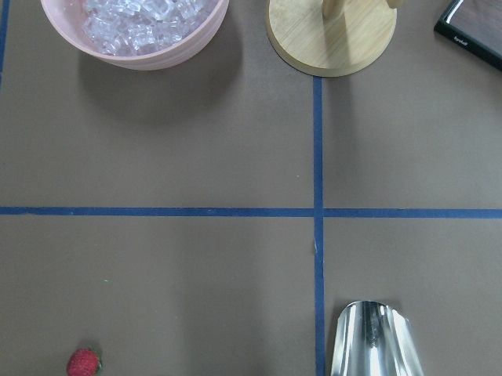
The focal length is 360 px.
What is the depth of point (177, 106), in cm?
42.9
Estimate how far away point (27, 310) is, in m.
0.418
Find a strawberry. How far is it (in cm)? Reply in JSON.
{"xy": [85, 362], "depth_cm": 38.4}
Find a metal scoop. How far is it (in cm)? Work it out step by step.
Pixel: (375, 341)
Opposite edges: (335, 338), (412, 338)
Span in pixels = 412 - 335 = 77 px
Actual span ≈ 7.7 cm
Depth = focal length × actual span / span in pixels = 360 × 7.7 / 77 = 36.0 cm
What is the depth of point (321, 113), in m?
0.413
